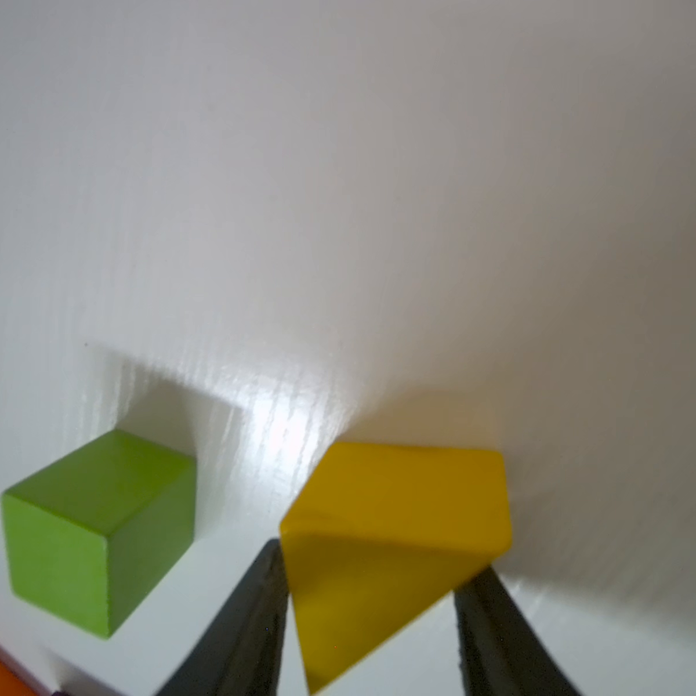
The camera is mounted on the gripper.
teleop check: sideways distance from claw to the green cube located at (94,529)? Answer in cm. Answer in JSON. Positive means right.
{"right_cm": -6.4}
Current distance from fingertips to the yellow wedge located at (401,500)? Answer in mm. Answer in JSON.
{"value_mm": 26}
